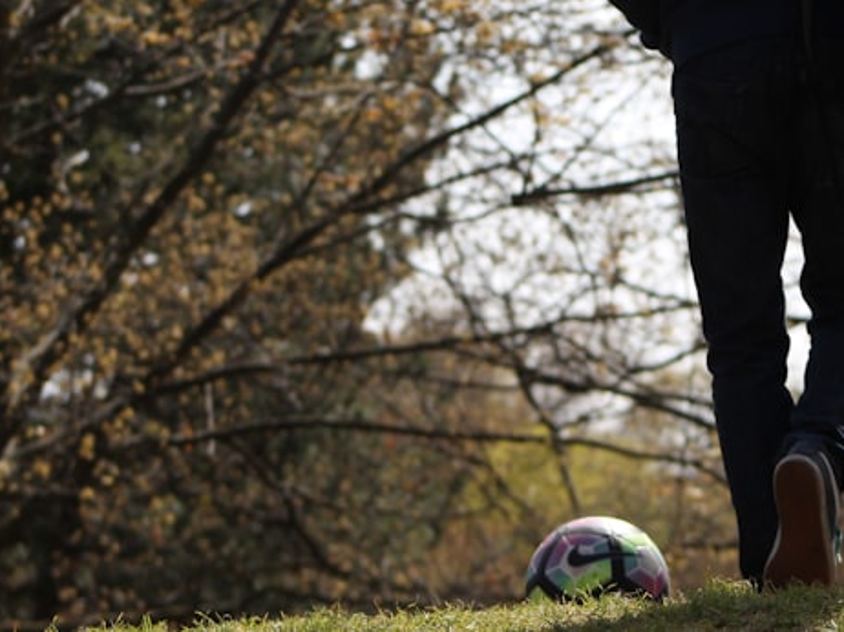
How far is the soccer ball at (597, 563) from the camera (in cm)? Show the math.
Edge pixels: (525, 573), (670, 571)
Actual size ≈ 37.4 cm
Size in the image = sqrt((670 - 525)^2 + (573 - 571)^2) = 145 px
Focal length ≈ 3780 px
Distance = focal length * actual size / size in the image = 3780 * 37.4 / 145 = 975.0 cm
